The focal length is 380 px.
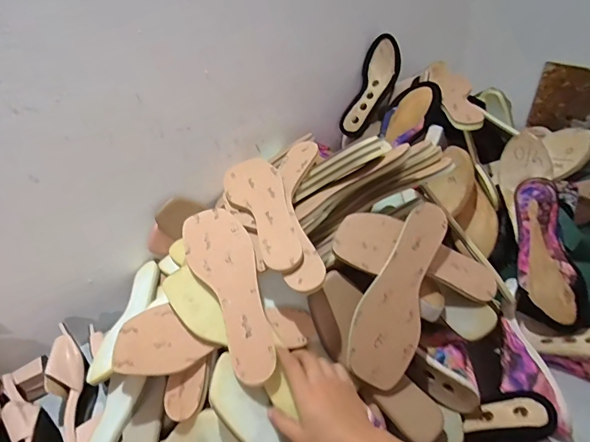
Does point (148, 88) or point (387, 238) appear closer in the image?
point (387, 238)

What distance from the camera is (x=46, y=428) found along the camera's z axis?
0.53 metres

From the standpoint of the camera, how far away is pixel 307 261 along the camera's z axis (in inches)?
18.34

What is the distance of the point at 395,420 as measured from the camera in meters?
0.48

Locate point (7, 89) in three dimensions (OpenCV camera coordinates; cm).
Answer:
(-36.9, -17.0, 49.4)

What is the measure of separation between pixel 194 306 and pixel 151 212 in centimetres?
28.5

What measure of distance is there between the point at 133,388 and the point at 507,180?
0.72 metres

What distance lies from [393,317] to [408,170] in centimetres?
20.7

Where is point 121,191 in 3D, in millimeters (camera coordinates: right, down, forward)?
(-298, -51, 658)

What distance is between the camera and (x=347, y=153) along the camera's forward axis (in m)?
0.55

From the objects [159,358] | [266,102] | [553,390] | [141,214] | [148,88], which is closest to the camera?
[159,358]

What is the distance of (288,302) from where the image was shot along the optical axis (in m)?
0.53

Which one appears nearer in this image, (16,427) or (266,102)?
(16,427)

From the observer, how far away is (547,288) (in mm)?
590

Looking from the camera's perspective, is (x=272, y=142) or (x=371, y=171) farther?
(x=272, y=142)

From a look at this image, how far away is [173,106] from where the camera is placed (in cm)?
65.9

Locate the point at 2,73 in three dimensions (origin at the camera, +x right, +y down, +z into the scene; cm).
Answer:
(-37.0, -18.7, 48.6)

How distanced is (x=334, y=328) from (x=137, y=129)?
0.44 metres

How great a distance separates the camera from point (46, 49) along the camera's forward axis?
518mm

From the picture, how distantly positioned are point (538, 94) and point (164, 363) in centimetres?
111.8

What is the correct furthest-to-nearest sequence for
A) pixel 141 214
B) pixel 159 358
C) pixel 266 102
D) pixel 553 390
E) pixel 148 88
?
pixel 266 102 → pixel 141 214 → pixel 148 88 → pixel 553 390 → pixel 159 358

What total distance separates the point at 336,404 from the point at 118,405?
320mm

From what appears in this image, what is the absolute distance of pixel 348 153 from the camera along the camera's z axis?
55.0 centimetres
